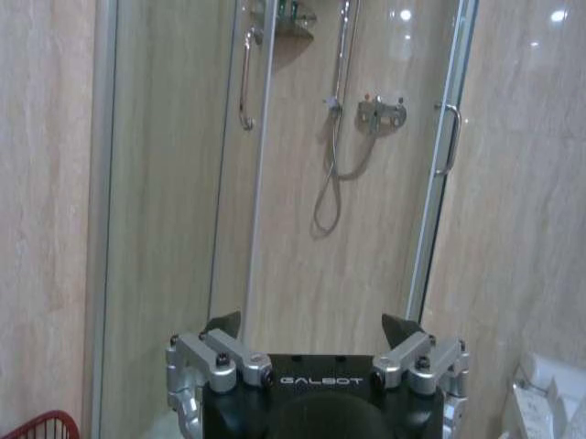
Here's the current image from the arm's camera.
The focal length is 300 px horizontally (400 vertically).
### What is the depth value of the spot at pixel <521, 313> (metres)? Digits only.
1.031

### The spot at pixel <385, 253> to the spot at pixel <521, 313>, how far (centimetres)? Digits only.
47.6

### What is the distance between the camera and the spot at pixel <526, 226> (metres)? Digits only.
1.030

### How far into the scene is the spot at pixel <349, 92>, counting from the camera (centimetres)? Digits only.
121.6

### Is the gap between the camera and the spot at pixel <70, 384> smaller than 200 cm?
Yep.

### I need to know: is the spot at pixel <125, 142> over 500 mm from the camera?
Yep.

